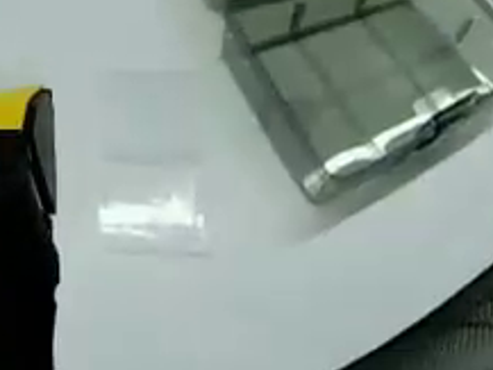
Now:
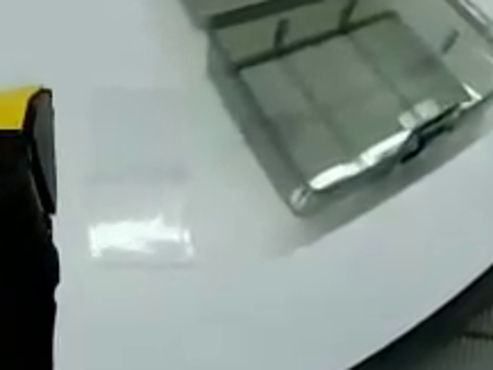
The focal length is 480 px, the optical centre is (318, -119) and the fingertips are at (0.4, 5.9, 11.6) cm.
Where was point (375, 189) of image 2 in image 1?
[390, 176]
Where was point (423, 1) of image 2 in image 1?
out of view
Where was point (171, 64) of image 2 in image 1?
[186, 46]
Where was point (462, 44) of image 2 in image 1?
[476, 32]
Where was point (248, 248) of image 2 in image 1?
[262, 234]
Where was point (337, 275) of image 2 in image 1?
[350, 263]
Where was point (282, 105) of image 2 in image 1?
[299, 89]
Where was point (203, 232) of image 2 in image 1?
[217, 217]
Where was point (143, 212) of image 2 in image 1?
[156, 195]
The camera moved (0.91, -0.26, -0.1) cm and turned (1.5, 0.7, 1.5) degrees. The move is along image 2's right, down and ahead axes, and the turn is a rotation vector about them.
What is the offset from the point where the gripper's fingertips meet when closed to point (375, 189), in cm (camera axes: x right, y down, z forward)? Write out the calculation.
In image 1: (390, 176)
Lens distortion: too large to triangulate
Depth by eye ~ 22.2 cm
Right of the camera ~ 3.1 cm
Down from the camera ~ 16.9 cm
From the fingertips = (right, down, depth) - fingertips = (3.1, 16.9, 22.2) - (0.4, 5.9, 11.6) = (2.7, 11.0, 10.6) cm
Between the fingers? no
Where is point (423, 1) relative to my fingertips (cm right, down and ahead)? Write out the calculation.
In image 1: out of view, so can't triangulate
Depth by eye ~ 32.3 cm
Right of the camera ~ 7.3 cm
Down from the camera ~ 8.4 cm
From the fingertips = (right, down, depth) - fingertips = (7.3, 8.4, 32.3) - (0.4, 5.9, 11.6) = (6.9, 2.5, 20.7) cm
Between the fingers? no
